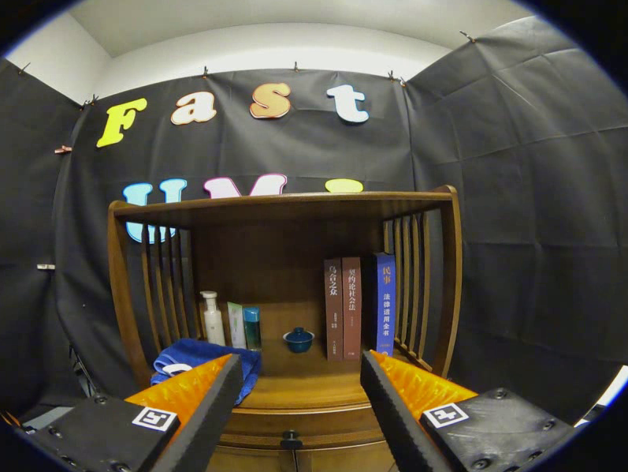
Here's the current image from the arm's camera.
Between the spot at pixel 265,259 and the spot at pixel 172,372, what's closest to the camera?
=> the spot at pixel 172,372
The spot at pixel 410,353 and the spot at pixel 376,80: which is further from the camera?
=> the spot at pixel 376,80
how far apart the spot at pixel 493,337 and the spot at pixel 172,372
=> roughly 98.5 cm
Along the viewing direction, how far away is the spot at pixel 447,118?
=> roughly 99.6 cm
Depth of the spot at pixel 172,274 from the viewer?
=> roughly 51.6 cm
